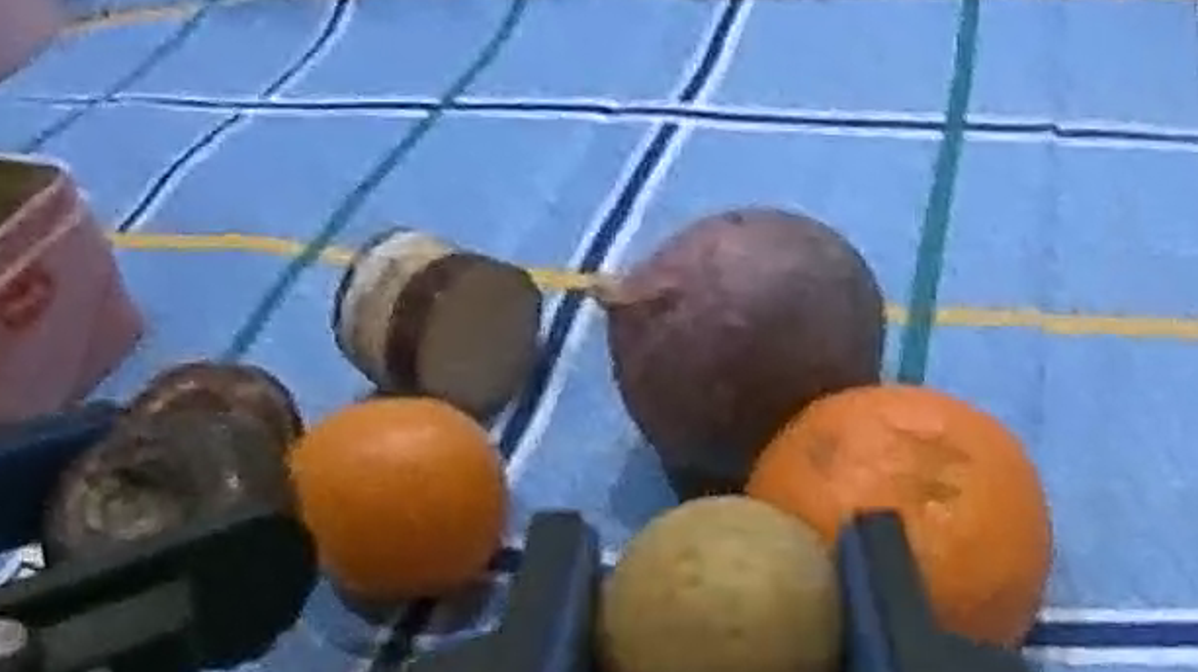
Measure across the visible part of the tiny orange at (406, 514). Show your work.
Real span: about 3.5 cm
Endpoints: (379, 396), (426, 596)
Span in the image = sqrt((426 - 379)^2 + (596 - 396)^2) = 205 px
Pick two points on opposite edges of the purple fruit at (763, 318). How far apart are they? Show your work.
Real span: about 4.6 cm
Endpoints: (629, 412), (856, 253)
Span in the image = sqrt((856 - 629)^2 + (412 - 253)^2) = 277 px
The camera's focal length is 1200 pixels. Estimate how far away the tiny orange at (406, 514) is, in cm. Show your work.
Distance from the camera = focal length * real span / span in the image = 1200 * 3.5 / 205 = 20.5 cm
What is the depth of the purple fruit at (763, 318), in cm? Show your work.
Distance from the camera = focal length * real span / span in the image = 1200 * 4.6 / 277 = 19.9 cm
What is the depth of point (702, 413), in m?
0.192
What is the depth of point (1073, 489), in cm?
20.0
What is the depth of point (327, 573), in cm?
20.7
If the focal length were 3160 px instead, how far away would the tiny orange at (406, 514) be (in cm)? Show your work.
Distance from the camera = focal length * real span / span in the image = 3160 * 3.5 / 205 = 54.0 cm
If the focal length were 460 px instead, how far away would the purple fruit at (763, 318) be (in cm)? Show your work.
Distance from the camera = focal length * real span / span in the image = 460 * 4.6 / 277 = 7.6 cm
